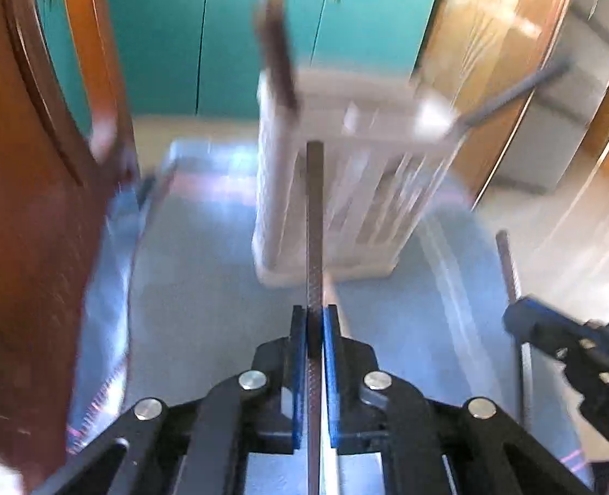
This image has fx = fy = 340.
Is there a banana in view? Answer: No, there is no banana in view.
How far is the point at (157, 8) from me, looking through this camera? Answer in a sentence. Answer: Relative to the camera, the point at (157, 8) sits at a depth of 89.9 cm.
What's the distance from my viewpoint to the point at (123, 246)? Answer in a sentence. Answer: The range from the camera to the point at (123, 246) is 27.5 cm.
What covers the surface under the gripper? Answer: It is covered with a blue-grey cloth that has some striped edging.
How far off is the white slotted basket located at (371, 203) from whoever took this picture? Answer in a sentence. Answer: From where the picture was taken, the white slotted basket located at (371, 203) is about 24.8 cm away.
Camera-wise, the point at (163, 298) or the point at (527, 240), which is closer? Answer in a sentence. Answer: Measured from the camera, the closer of the point at (163, 298) and the point at (527, 240) is the point at (163, 298).
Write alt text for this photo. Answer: A black robotic gripper holds a thin dark stick upright in front of a white slotted basket on a blue-grey cloth.
